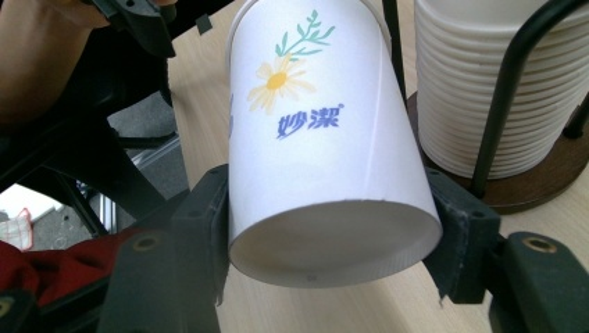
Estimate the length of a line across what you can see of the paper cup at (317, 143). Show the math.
Actual size ≈ 4.3 cm
Edges: (230, 144), (415, 142)
Size in the image = √((415 - 230)² + (144 - 142)²) = 185 px
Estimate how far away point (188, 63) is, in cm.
38.6
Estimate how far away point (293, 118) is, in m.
0.062
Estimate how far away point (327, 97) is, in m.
0.063
